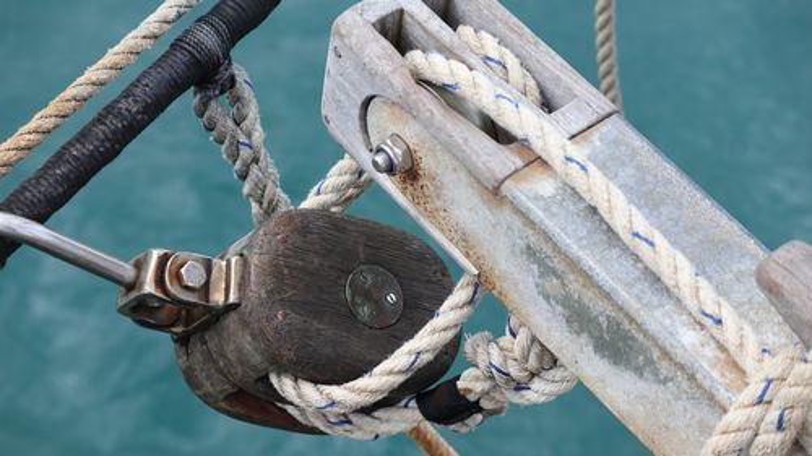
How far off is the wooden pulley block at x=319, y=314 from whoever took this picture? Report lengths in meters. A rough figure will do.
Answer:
1.03 m.
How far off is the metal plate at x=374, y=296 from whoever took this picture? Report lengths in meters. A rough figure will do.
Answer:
1.06 m.
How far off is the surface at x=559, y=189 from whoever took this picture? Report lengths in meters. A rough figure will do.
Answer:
0.91 m.
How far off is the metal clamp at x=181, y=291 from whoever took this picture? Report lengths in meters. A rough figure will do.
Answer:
1.03 m.
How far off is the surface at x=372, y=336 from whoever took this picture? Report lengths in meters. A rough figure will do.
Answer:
1.05 m.
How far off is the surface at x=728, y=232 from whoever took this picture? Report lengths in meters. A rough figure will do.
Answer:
0.89 m.
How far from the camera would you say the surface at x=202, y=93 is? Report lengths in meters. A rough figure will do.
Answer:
1.17 m.
